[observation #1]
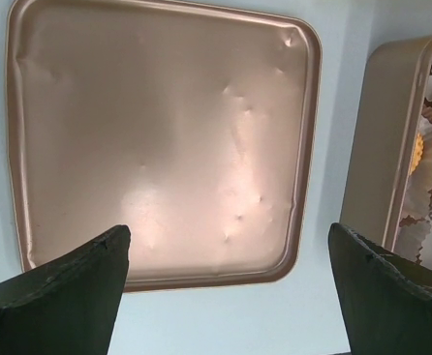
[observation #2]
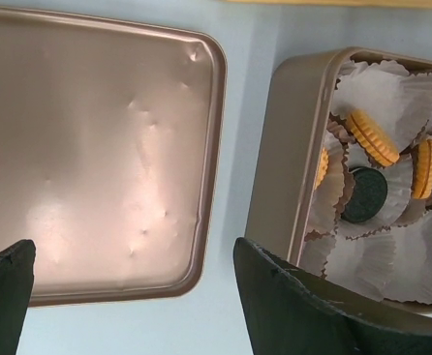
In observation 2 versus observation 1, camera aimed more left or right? right
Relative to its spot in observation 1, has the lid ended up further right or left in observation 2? left
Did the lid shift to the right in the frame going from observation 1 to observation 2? no
